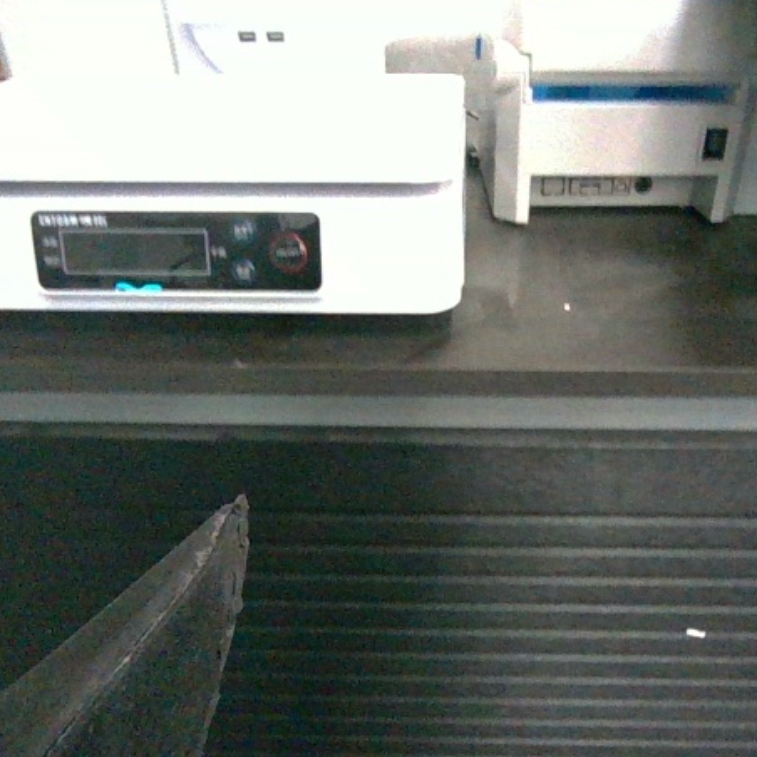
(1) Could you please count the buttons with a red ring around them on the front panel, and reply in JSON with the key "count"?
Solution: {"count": 1}
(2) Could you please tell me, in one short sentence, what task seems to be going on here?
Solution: It isn't clear what the task is, as the gripper is not visibly holding anything, though it may be a weighing or packing station.
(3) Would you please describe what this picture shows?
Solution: A white device with a black display panel sits on a dark surface beside another white machine with ports and a switch, with a ridged black surface and a dark pointed gripper finger in the foreground.
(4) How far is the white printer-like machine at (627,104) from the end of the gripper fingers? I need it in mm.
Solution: 407 millimetres.
